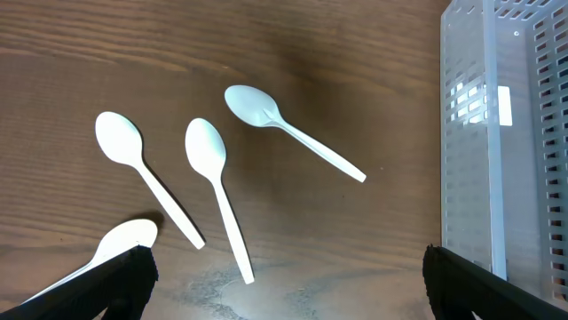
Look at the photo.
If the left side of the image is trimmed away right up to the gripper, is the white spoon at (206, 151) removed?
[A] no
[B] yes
B
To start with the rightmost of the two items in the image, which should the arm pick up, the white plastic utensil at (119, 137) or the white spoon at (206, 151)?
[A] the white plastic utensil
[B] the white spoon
B
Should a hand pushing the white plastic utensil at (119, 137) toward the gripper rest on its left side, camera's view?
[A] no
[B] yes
B
